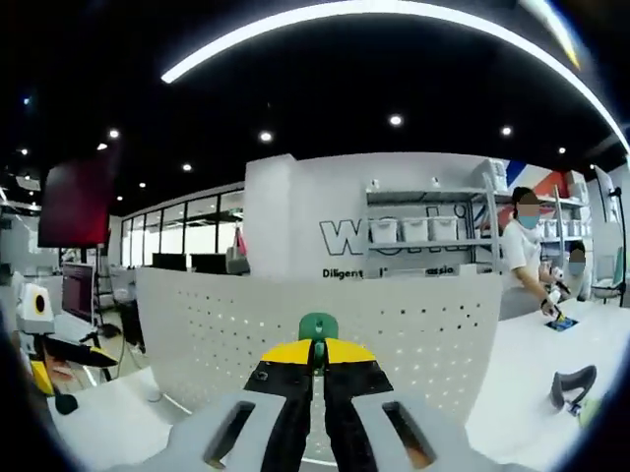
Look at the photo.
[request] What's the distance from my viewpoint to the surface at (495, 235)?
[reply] 1.63 m
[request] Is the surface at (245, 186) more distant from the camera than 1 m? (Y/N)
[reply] Y
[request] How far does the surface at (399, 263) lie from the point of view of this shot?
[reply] 2.47 m
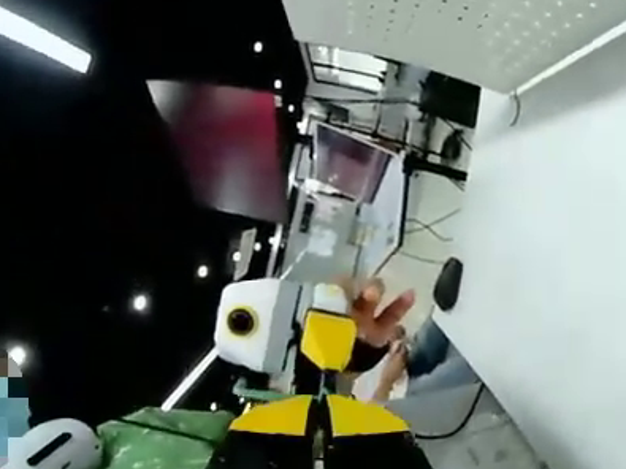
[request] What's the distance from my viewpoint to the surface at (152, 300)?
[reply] 3.63 m
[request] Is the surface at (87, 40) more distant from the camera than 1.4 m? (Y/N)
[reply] Y
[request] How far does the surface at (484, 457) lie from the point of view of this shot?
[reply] 0.30 m
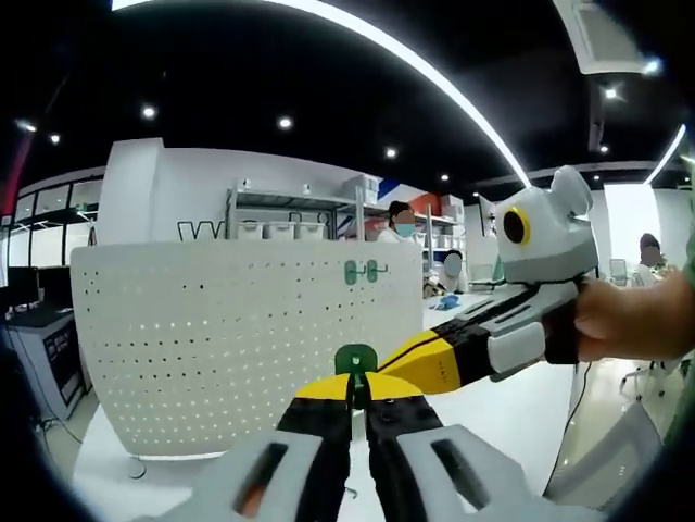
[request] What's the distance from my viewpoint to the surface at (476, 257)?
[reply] 4.82 m
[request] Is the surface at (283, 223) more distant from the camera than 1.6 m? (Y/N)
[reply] Y
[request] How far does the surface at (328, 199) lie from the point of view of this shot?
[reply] 2.58 m
